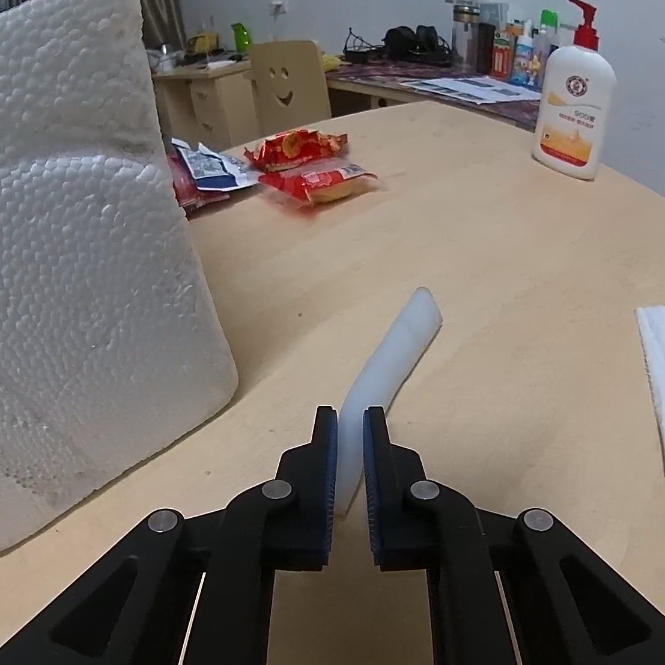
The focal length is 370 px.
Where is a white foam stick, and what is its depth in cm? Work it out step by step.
Location: (417, 322)
Endpoints: (352, 386), (390, 405)
Span in pixels = √((390 - 352)² + (405 - 386)²) = 42 px
Actual span ≈ 1.8 cm
Depth = focal length · actual span / span in pixels = 370 · 1.8 / 42 = 15.9 cm
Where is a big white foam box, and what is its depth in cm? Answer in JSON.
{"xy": [46, 341], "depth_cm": 7.7}
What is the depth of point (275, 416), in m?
0.150
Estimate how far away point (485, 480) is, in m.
0.126
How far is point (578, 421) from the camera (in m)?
0.139
